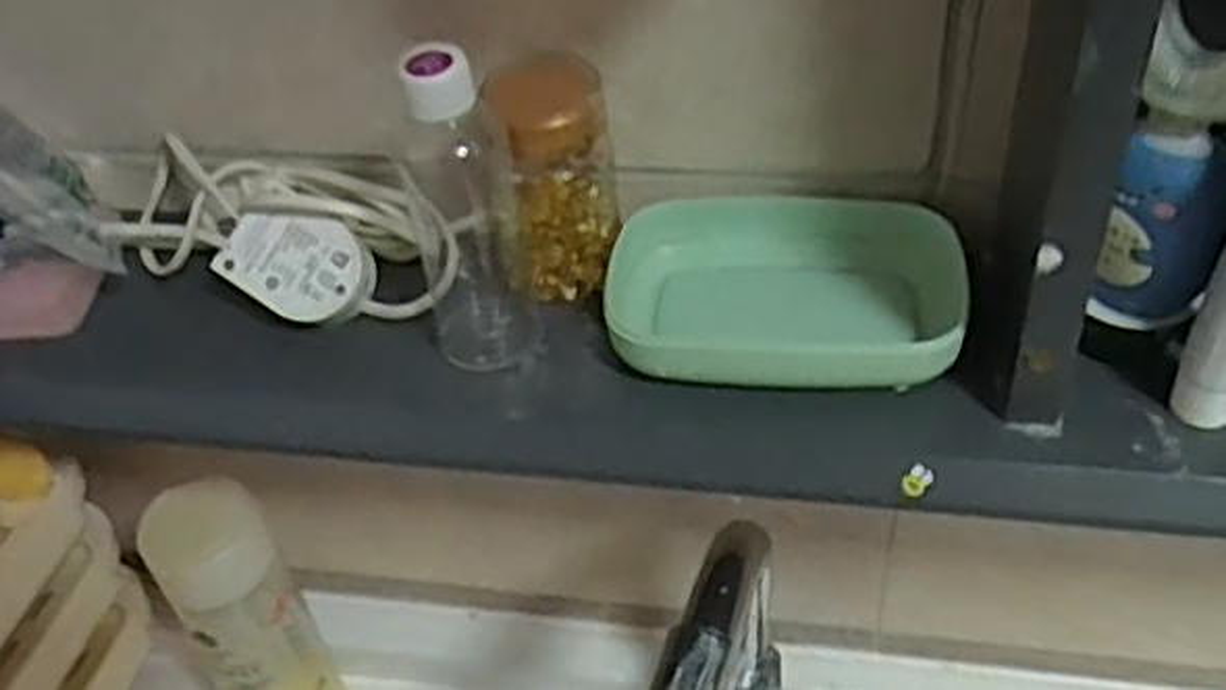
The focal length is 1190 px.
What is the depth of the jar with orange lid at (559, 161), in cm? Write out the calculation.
Opposite edges: (532, 53), (593, 292)
Actual span ≈ 9.2 cm
Span in the image = sqrt((593 - 532)^2 + (292 - 53)^2) = 247 px
Distance = focal length * actual span / span in the image = 1190 * 9.2 / 247 = 44.3 cm
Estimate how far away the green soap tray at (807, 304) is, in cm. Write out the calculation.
Opposite edges: (603, 288), (969, 295)
Actual span ≈ 13.5 cm
Span in the image = sqrt((969 - 603)^2 + (295 - 288)^2) = 366 px
Distance = focal length * actual span / span in the image = 1190 * 13.5 / 366 = 43.9 cm
